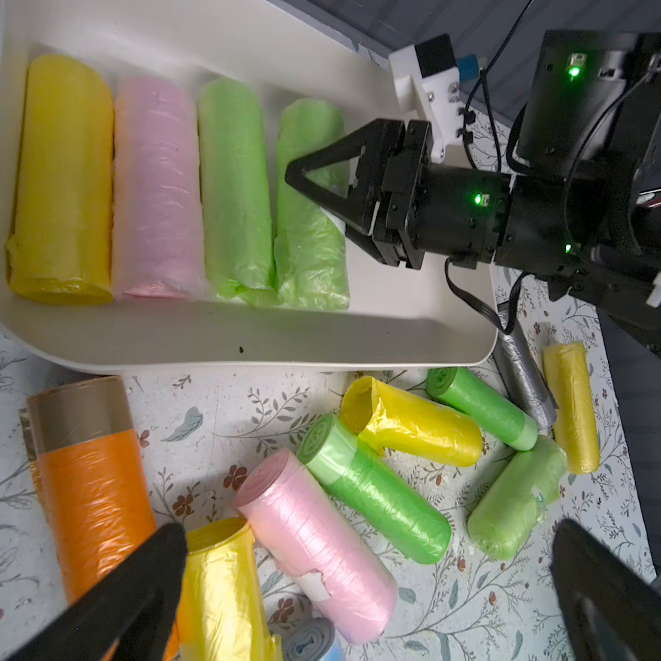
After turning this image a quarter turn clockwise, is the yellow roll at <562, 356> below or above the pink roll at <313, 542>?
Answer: below
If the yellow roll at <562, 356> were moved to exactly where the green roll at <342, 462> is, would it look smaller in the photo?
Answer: no
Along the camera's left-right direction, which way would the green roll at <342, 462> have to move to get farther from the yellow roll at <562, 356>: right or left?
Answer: left
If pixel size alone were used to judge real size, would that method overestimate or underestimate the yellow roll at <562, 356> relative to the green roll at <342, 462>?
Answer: underestimate
